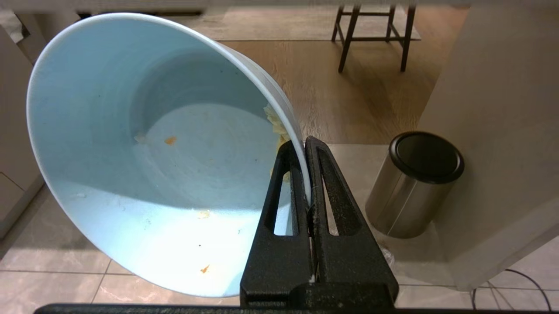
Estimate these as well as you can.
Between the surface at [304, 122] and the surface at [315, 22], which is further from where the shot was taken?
It would be the surface at [315, 22].
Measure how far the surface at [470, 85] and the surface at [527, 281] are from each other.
It comes to 63.1 cm.
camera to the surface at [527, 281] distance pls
It's 85.8 cm away.
